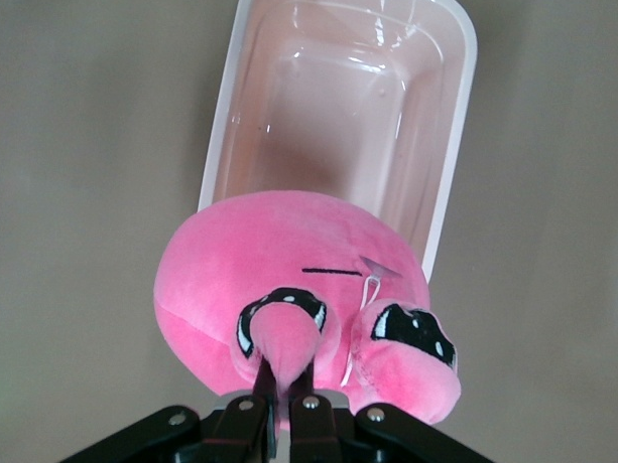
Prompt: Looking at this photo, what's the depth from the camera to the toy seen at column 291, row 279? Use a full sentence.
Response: Measured from the camera, the toy seen at column 291, row 279 is 20.0 centimetres away.

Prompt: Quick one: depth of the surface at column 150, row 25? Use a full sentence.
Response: Judging by eye, the surface at column 150, row 25 is 49.4 centimetres from the camera.

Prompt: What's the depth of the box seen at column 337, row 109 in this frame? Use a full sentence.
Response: The camera is separated from the box seen at column 337, row 109 by 50.9 centimetres.

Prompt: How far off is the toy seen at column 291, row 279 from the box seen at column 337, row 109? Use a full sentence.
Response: The distance separating the box seen at column 337, row 109 and the toy seen at column 291, row 279 is roughly 36.3 centimetres.

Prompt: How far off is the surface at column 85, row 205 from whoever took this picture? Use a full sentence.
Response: Judging by eye, the surface at column 85, row 205 is 50.4 centimetres from the camera.

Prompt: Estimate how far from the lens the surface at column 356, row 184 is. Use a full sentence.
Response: The estimated depth of the surface at column 356, row 184 from the camera is 51.7 centimetres.

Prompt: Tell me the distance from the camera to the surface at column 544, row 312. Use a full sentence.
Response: The depth at the surface at column 544, row 312 is 54.5 centimetres.

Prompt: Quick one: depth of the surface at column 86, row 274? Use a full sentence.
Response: The distance from the camera to the surface at column 86, row 274 is 50.9 centimetres.

